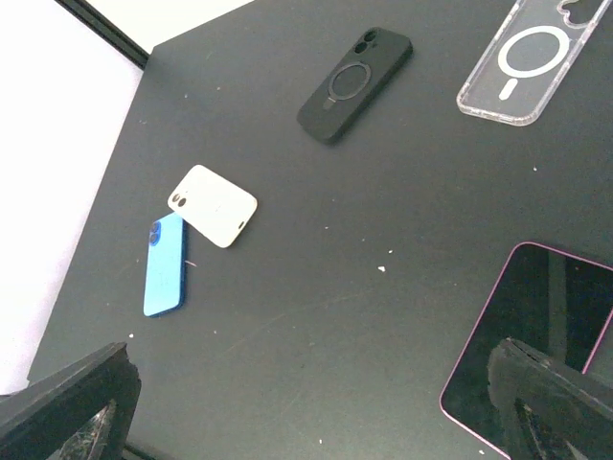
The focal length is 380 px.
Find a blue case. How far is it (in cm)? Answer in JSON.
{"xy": [164, 265], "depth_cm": 51.6}
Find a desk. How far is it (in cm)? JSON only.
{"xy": [335, 317], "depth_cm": 36.1}
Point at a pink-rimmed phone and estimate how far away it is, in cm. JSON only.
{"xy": [541, 327], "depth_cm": 26.9}
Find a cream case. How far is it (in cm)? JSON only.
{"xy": [213, 203], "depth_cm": 49.5}
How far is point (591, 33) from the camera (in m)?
0.326
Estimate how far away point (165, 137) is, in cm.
65.5
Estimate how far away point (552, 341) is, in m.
0.264
